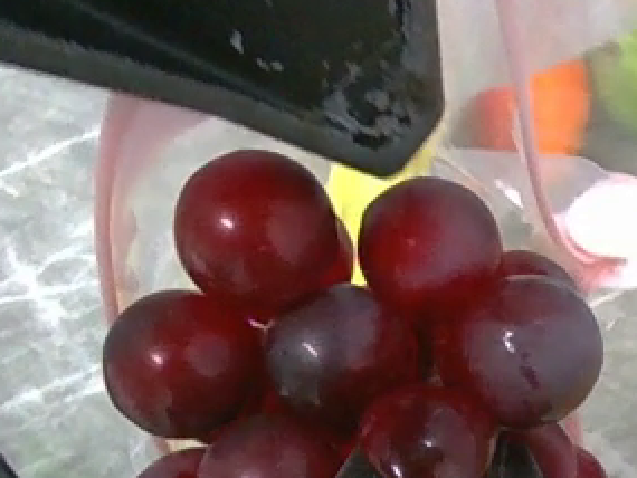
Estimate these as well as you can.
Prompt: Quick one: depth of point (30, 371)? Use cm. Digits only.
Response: 41.3

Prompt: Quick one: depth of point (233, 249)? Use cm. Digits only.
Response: 13.0

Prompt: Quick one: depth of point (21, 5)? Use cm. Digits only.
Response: 9.4

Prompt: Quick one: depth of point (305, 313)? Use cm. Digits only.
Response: 13.1

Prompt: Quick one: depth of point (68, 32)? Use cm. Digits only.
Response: 9.7

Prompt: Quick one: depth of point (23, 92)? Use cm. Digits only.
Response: 47.8

